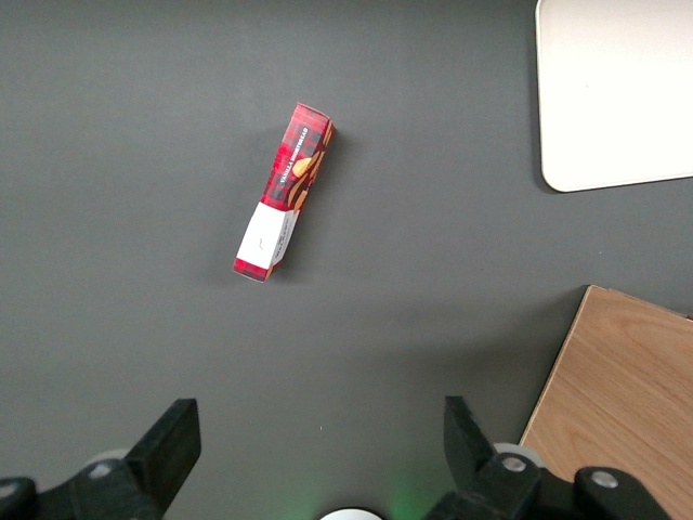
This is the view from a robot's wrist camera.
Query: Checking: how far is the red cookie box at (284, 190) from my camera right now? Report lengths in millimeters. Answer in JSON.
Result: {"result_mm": 478}
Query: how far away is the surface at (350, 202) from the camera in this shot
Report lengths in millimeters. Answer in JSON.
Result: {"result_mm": 586}
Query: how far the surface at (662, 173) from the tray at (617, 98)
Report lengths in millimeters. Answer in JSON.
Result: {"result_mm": 122}
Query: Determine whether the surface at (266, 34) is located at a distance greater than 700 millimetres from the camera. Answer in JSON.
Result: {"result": false}
